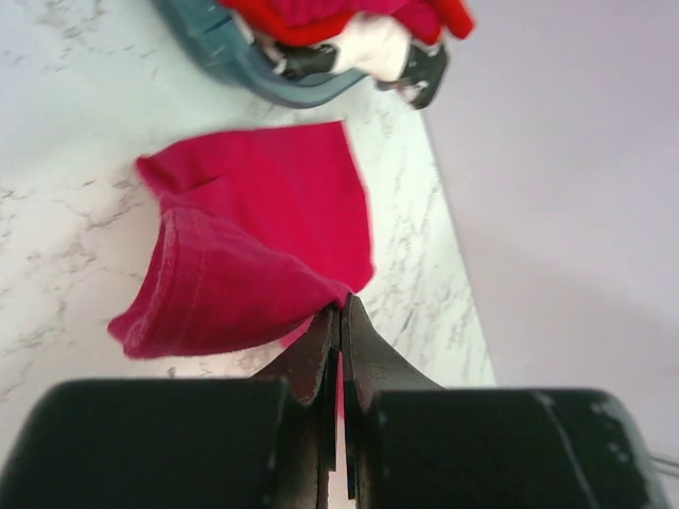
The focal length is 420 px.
point [121, 83] depth value: 274 millimeters
point [632, 99] depth value: 463 millimeters
point [629, 196] depth value: 532 millimeters
point [414, 306] depth value: 618 millimeters
point [324, 338] depth value: 104 millimeters
